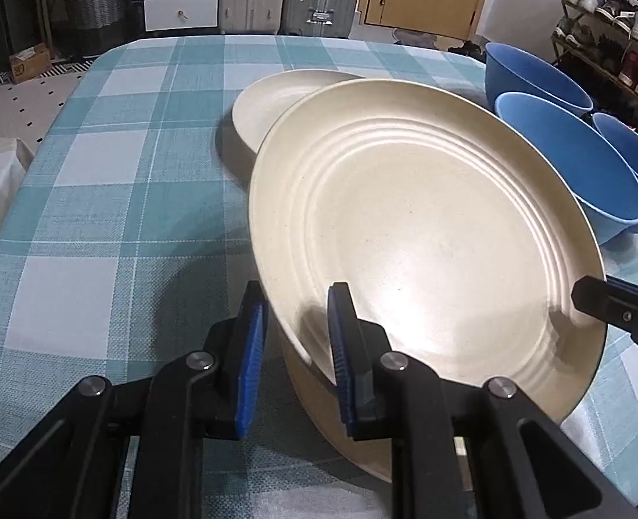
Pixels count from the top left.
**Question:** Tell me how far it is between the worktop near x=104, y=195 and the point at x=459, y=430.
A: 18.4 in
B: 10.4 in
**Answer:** B

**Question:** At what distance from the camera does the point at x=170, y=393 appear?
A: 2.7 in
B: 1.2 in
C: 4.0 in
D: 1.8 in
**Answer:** A

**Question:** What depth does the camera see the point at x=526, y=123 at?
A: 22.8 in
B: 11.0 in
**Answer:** B

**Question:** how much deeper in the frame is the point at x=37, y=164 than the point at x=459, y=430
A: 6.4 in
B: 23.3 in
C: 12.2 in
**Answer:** A

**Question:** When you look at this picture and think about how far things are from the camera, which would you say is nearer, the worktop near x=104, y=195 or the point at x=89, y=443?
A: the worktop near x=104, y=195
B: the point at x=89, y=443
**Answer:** B

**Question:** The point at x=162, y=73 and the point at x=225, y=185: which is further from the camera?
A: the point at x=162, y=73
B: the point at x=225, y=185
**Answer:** A

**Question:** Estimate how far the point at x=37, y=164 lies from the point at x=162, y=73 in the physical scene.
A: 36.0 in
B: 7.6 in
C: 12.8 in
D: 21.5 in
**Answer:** B

